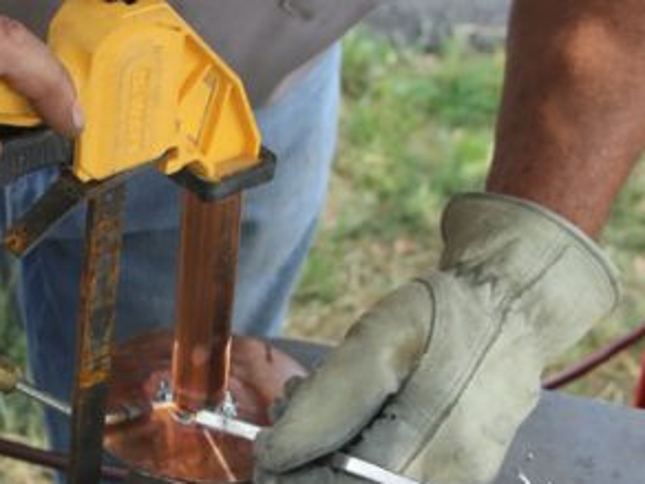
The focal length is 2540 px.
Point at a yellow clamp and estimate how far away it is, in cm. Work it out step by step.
Pixel: (142, 91)
Edge pixels: (47, 43), (259, 144)
Span in the image = √((259 − 47)² + (144 − 43)²) = 235 px
Actual span ≈ 11.0 cm
Distance = focal length × actual span ÷ span in the image = 2540 × 11.0 ÷ 235 = 118.9 cm
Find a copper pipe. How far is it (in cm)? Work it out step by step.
Pixel: (204, 301)
Edge pixels: (197, 409), (210, 202)
Span in the image = √((210 − 197)² + (409 − 202)²) = 207 px
Actual span ≈ 10.9 cm
Distance = focal length × actual span ÷ span in the image = 2540 × 10.9 ÷ 207 = 133.7 cm
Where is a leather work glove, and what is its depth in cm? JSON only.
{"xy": [438, 365], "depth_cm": 133.2}
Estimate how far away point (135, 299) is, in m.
1.610
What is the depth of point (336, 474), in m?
1.292
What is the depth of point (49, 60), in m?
1.161
